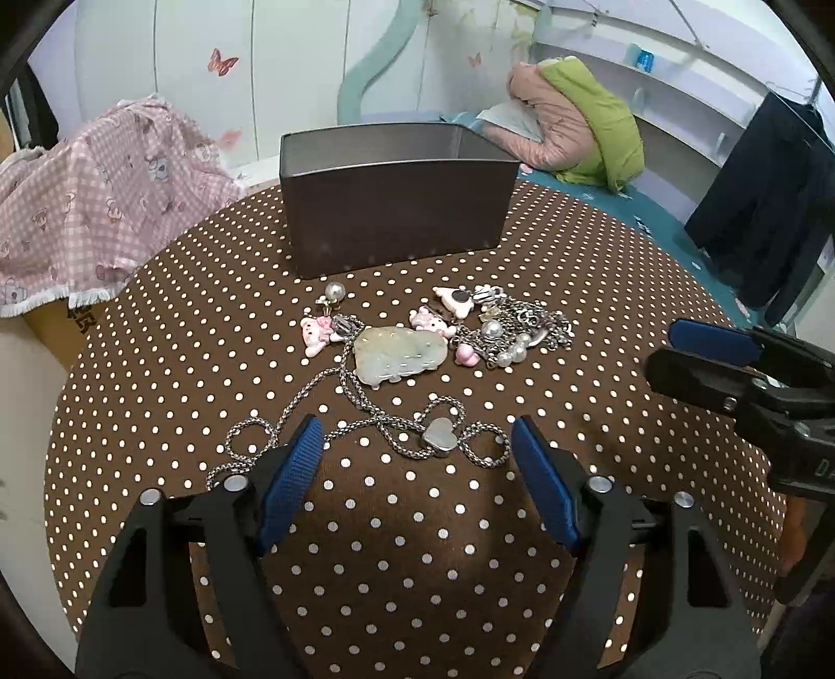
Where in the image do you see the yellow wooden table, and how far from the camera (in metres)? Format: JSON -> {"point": null, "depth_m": null}
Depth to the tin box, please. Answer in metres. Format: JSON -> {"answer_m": 0.166}
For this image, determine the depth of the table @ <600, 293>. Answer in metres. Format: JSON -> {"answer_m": 0.203}
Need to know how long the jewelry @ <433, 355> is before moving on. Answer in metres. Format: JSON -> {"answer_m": 0.043}
